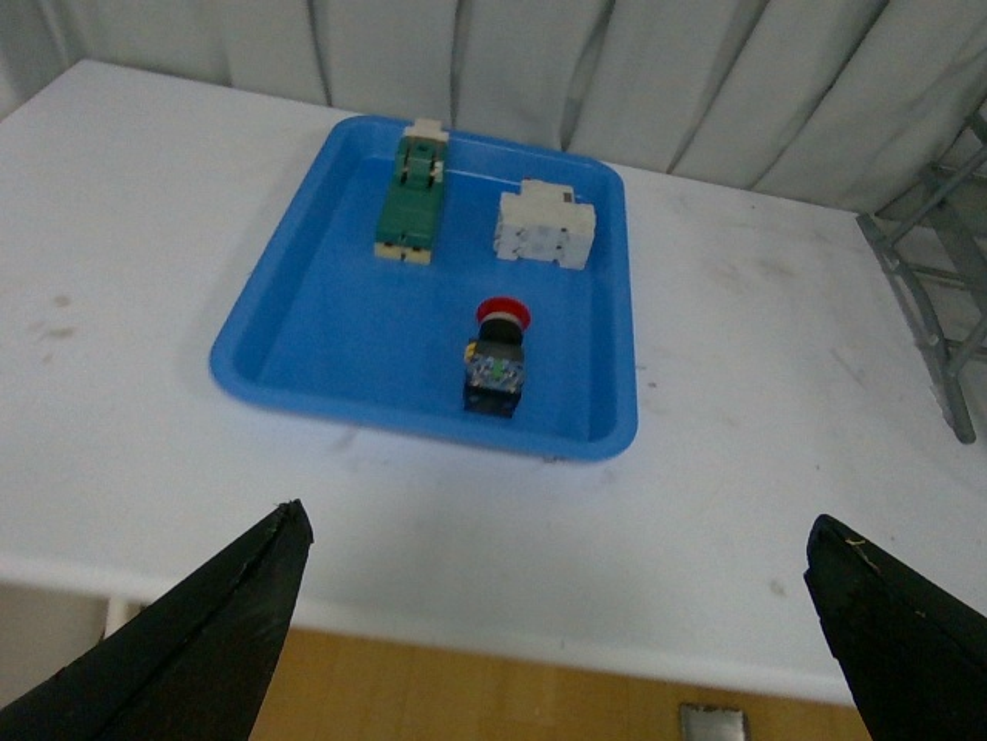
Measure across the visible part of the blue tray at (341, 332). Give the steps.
True span ≈ 25.8 cm
Edge pixels: (264, 251), (630, 317)
Apparent span = sqrt((630 - 264)^2 + (317 - 251)^2) = 372 px
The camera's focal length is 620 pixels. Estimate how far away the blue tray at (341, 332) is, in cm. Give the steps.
Depth = focal length * true span / apparent span = 620 * 25.8 / 372 = 43.0 cm
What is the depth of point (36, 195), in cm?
46.8
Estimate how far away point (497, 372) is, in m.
0.383
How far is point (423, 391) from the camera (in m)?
0.406
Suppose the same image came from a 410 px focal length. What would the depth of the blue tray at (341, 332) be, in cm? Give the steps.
Depth = focal length * true span / apparent span = 410 * 25.8 / 372 = 28.4 cm
